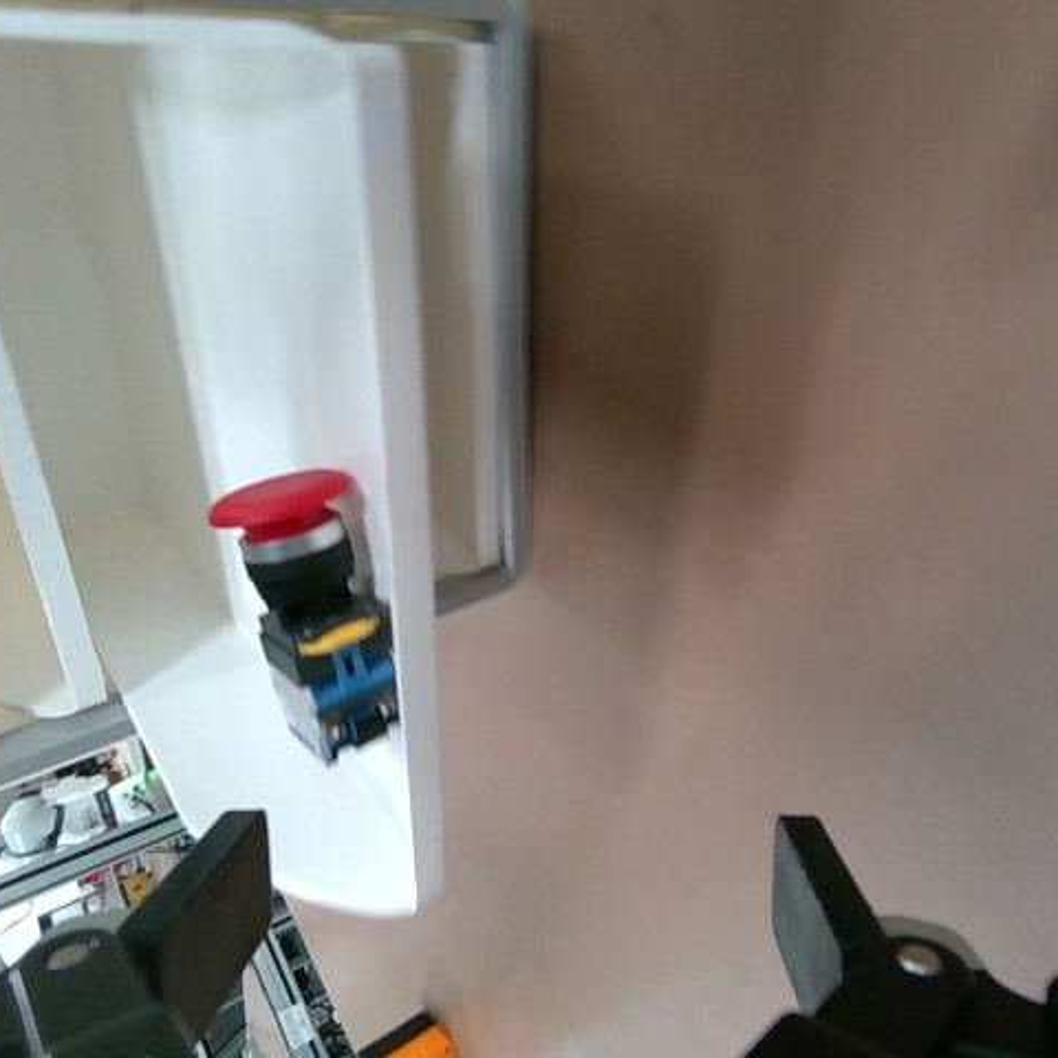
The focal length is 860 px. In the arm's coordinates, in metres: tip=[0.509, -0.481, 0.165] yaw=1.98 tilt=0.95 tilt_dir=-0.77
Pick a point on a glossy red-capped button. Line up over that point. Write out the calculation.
Glossy red-capped button: pixel (276, 508)
Going straight down, the gripper lands at: (974, 602)
Gap right in the picture ~ -0.162 m
Gap up in the picture ~ 0.022 m
Picture right, in the arm's axes = (cos(yaw), sin(yaw)) = (cos(1.98), sin(1.98)) = (-0.398, 0.917)
Picture up, in the arm's axes = (-sin(yaw), cos(yaw)) = (-0.917, -0.398)
Move = gap right * picture right + gap up * picture up = -0.162 * (-0.398, 0.917) + 0.022 * (-0.917, -0.398) = (0.044, -0.157) m
Goal = tip + move = (0.509, -0.481) + (0.044, -0.157) = (0.553, -0.638) m
Distance to move = sqrt(0.044**2 + (-0.157)**2) = 0.163 m
Lined up before moving (within 0.02 m)? 0.163 >= 0.02, so no
